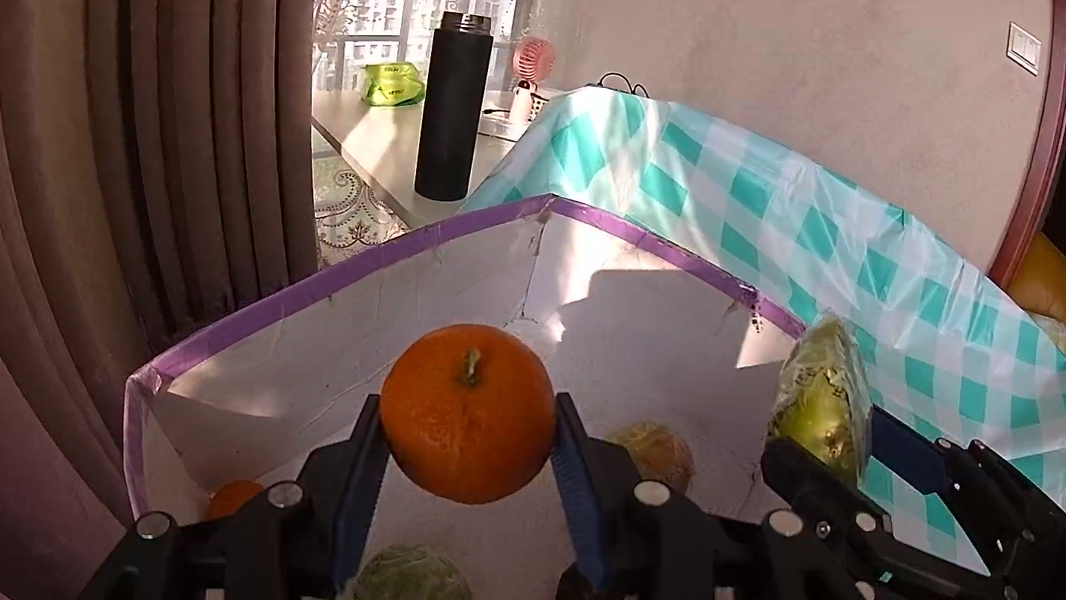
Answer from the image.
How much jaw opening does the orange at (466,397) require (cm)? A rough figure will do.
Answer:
4 centimetres
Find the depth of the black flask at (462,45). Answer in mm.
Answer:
443 millimetres
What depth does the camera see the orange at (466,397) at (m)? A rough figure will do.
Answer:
0.10 metres
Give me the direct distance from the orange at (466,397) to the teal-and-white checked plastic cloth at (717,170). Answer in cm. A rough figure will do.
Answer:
57 centimetres
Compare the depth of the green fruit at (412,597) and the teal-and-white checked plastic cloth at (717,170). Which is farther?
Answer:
the teal-and-white checked plastic cloth
